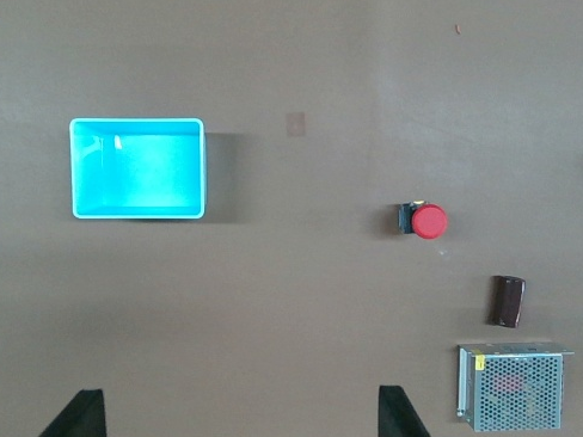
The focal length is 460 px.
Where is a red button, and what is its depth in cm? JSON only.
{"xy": [428, 221], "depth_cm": 50.9}
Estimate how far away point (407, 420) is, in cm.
12.4
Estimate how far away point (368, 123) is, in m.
0.571
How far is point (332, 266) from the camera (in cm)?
58.7
